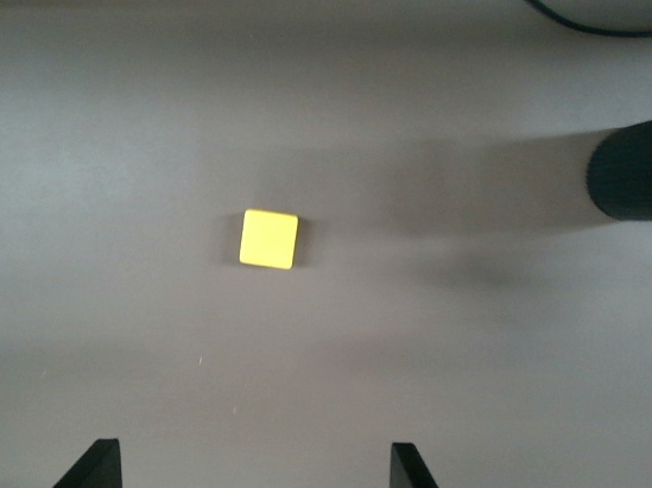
**Question:** How far are the tips of the gripper jaws from the yellow block in cm? No need to be exact.
**Answer:** 29cm

